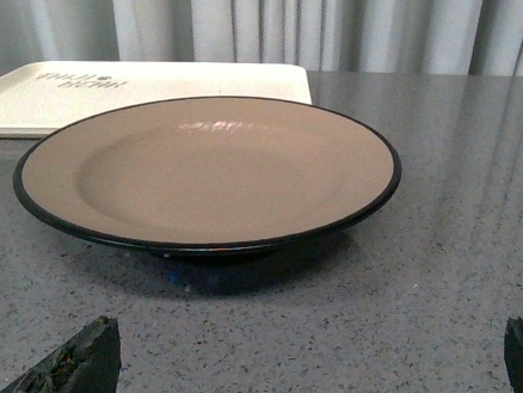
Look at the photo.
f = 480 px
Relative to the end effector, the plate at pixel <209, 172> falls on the left.
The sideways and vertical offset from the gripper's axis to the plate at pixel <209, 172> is 45 millimetres to the left and 62 millimetres down.
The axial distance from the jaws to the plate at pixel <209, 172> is 223 millimetres.
